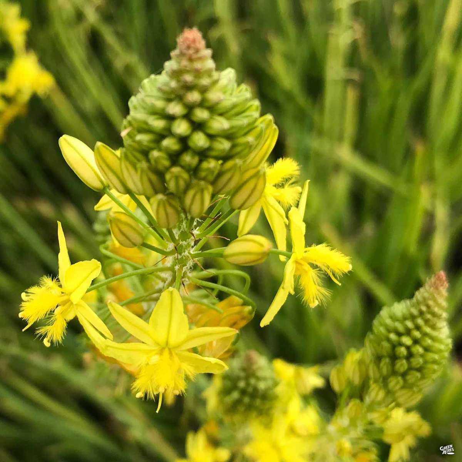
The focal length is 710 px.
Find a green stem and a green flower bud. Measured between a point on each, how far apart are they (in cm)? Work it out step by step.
Green stem: pixel (127, 275), depth ≈ 9.1 cm
Green flower bud: pixel (410, 343), depth ≈ 9.9 cm
Gap in the image plane ≈ 4.0 cm
Depth gap = 9.9 - 9.1 = 0.8 cm
Total distance = √(gap in the image plane² + depth gap²) = √(4.0² + 0.8²) = 4.1 cm
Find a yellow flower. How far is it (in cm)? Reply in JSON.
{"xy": [162, 347], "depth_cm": 9.0}
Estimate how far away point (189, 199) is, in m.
0.087
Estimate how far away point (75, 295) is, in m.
0.089
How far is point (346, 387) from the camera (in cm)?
10.7
